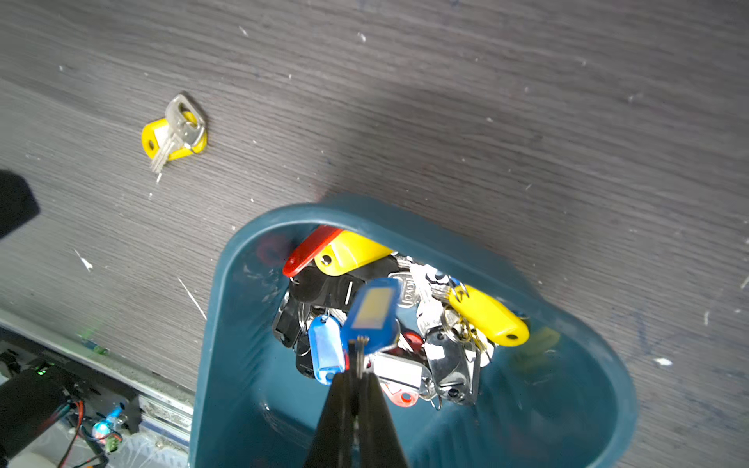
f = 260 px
Question: pointing at the red-tagged key @ 305,247: required horizontal and vertical move
[cm] Number only. Count right and down as positive.
Answer: -2.9, -2.5

Question: Does the extended centerline of the gripper come within 3 centimetres of the yellow tag @ 485,312? (yes/no)
Answer: no

Question: To grab the blue-tagged key @ 323,353, do I steer left or right?
Answer: left

Question: How far is the yellow tag @ 485,312 in front of your fingers, counting only the direction they point? [cm] Number only.
Answer: 4.3

